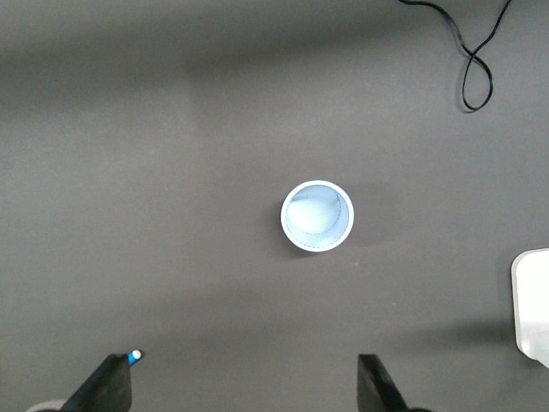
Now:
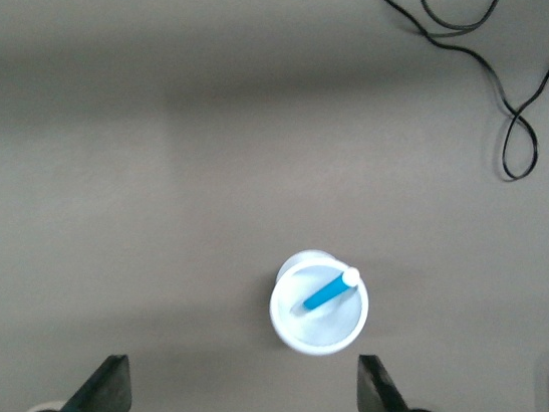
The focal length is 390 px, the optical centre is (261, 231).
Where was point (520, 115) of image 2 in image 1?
[475, 55]
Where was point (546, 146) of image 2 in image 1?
[500, 80]
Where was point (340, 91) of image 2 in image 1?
[326, 49]
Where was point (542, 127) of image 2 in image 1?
[496, 63]
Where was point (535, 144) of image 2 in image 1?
[490, 79]
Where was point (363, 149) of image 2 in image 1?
[347, 95]
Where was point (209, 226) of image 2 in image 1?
[228, 168]
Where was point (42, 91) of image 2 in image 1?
[89, 71]
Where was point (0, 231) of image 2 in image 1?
[69, 185]
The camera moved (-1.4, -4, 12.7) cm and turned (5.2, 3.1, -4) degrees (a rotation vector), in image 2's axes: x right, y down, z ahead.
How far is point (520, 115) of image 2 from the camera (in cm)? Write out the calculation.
In image 1: (475, 55)
Lens distortion: small
Corrected for the turn = (475, 55) rotated by (-5.2, -3.1, 4) degrees = (452, 114)
Parallax in x = 452 - 520 = -68 px
Pixels from centre = 452 - 261 = 191 px
Depth = (focal length × move right - pixels from centre × move ahead) / parallax = (390 × (-1.4) - 191 × 12.7) / (-68) = (-546 - 2425.7) / (-68) = -2971.7 / (-68) = 43.7 cm
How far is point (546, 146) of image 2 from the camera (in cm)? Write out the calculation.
In image 1: (500, 80)
Lens distortion: small
Corrected for the turn = (500, 80) rotated by (-5.2, -3.1, 4) degrees = (474, 138)
Parallax in x = 474 - 546 = -72 px
Pixels from centre = 474 - 261 = 213 px
Depth = (focal length × move right - pixels from centre × move ahead) / parallax = (390 × (-1.4) - 213 × 12.7) / (-72) = (-546 - 2705.1) / (-72) = -3251.1 / (-72) = 45.2 cm
